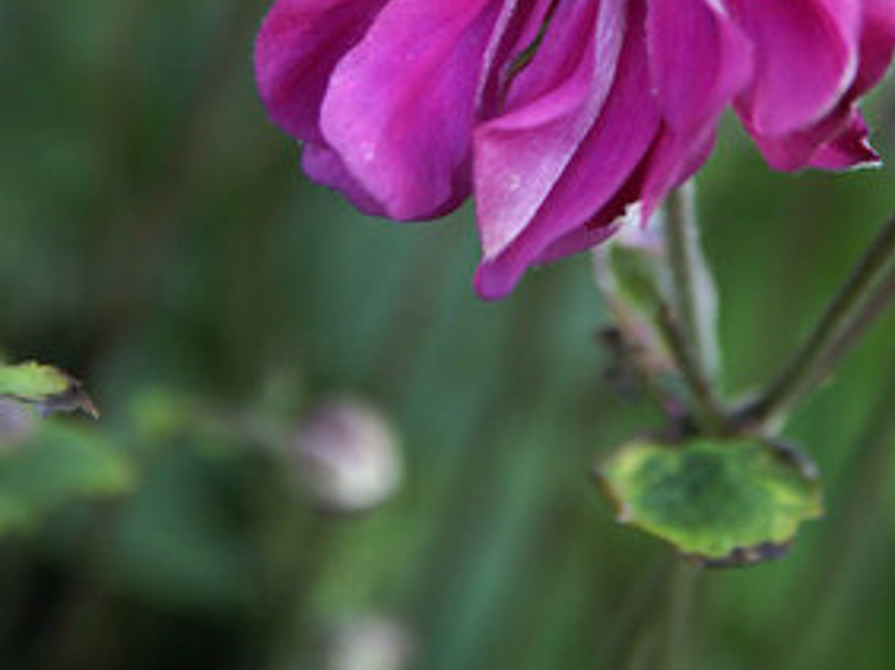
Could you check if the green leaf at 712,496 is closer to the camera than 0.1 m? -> No
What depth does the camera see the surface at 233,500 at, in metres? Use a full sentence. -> The camera sees the surface at 233,500 at a depth of 0.448 m.
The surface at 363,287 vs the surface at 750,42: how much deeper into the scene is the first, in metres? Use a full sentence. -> How much farther the surface at 363,287 is than the surface at 750,42 from the camera: 0.245 m.
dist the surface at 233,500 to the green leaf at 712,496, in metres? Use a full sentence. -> The vector from the surface at 233,500 to the green leaf at 712,496 has a length of 0.213 m.
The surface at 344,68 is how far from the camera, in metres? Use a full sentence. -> From the viewpoint of this photo, the surface at 344,68 is 0.235 m away.
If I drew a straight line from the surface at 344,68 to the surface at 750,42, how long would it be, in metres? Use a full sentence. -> The surface at 344,68 and the surface at 750,42 are 0.031 m apart.
